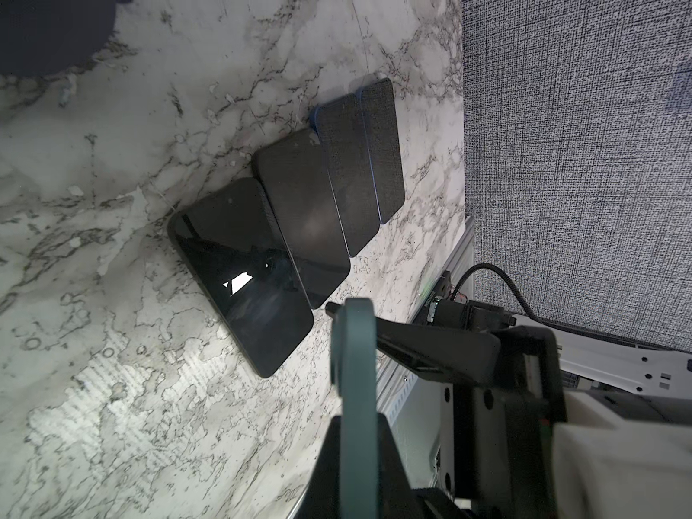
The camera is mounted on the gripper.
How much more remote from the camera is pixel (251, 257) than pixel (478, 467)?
9.4 cm
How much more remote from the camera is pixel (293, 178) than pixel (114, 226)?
8.2 cm
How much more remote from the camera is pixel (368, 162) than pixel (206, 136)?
13.2 cm
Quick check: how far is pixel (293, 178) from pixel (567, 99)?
58.1 cm
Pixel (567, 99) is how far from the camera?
53.4 cm
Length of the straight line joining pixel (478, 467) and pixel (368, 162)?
27.5 cm
